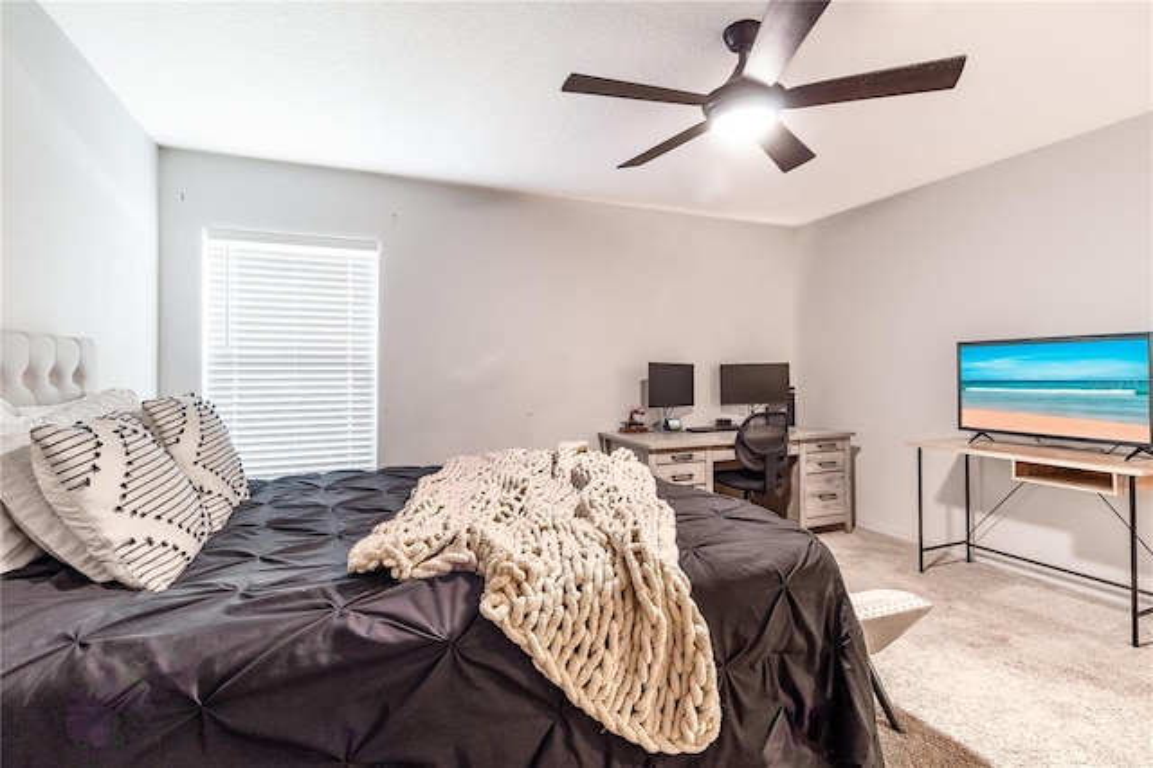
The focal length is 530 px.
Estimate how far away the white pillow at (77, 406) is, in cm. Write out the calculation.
Endpoints: (19, 416), (138, 396)
Physical span ≈ 36.9 cm
Apparent span = sqrt((138 - 19)^2 + (416 - 396)^2) = 121 px
Distance = focal length * physical span / apparent span = 530 * 36.9 / 121 = 161.6 cm
